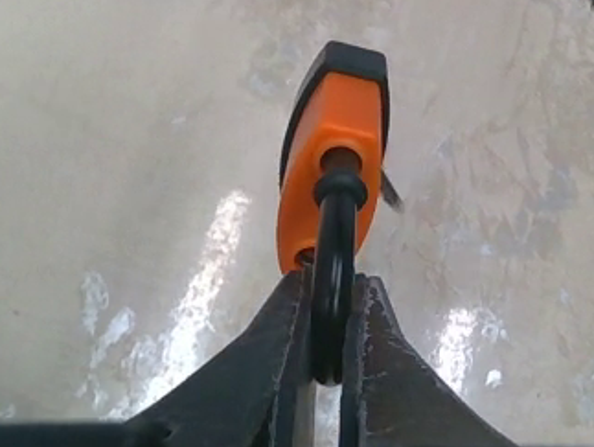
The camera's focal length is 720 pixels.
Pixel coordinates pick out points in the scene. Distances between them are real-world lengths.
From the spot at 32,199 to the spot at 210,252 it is ten centimetres.
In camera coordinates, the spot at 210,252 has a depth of forty-one centimetres.
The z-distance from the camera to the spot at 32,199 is forty-one centimetres.
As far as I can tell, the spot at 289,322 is twelve centimetres from the camera.
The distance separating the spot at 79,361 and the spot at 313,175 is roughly twenty-six centimetres.
